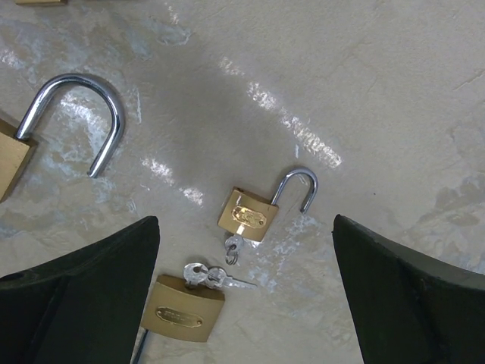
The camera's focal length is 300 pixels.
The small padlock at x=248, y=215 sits 21.7 cm from the camera.
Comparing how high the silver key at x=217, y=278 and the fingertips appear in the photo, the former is lower.
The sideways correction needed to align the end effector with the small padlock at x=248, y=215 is 0.1 cm to the right.
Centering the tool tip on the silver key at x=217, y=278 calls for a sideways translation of 2.4 cm to the left.
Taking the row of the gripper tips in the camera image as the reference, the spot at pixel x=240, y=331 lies below it.
